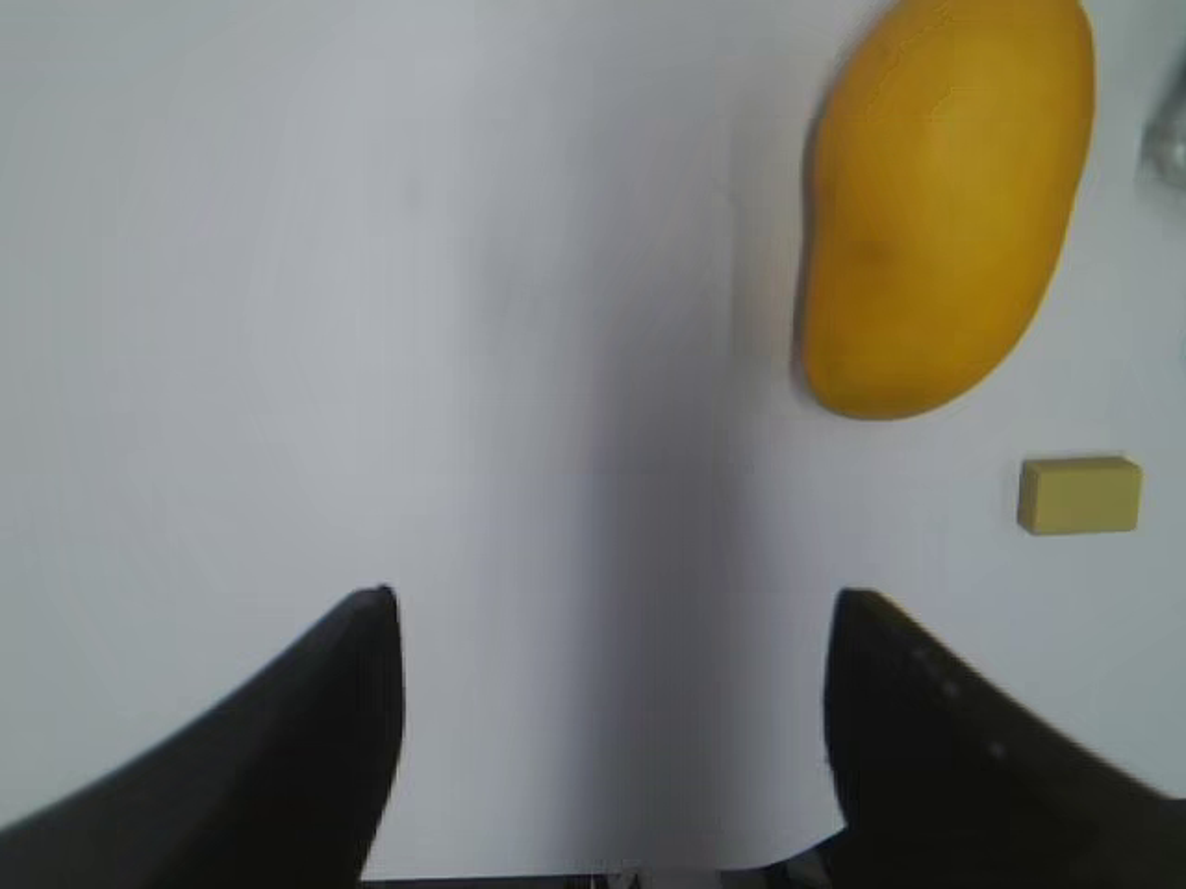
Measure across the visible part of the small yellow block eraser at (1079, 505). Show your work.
True size: about 2.3 cm
Edges: (1079, 458), (1079, 532)
Apparent size = 532 - 458 = 74 px
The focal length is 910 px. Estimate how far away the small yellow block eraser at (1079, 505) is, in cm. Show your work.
Distance from the camera = focal length * true size / apparent size = 910 * 2.3 / 74 = 28.3 cm
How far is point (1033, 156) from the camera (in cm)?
20.6
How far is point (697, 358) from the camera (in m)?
0.271
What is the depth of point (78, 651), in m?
0.288
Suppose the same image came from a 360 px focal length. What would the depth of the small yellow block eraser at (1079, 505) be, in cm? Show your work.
Distance from the camera = focal length * true size / apparent size = 360 * 2.3 / 74 = 11.2 cm
